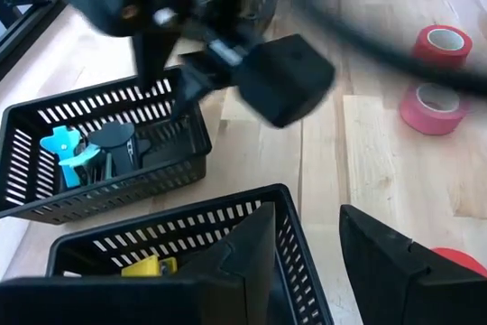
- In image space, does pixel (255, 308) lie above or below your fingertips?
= below
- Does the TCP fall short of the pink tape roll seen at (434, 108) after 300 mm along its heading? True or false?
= false
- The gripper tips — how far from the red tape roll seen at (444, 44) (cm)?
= 34.8
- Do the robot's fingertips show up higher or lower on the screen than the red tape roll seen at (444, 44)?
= lower
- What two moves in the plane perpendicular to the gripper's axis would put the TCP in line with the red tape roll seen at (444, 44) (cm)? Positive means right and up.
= (18.6, 7.4)
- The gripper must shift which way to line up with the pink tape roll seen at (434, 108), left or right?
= right
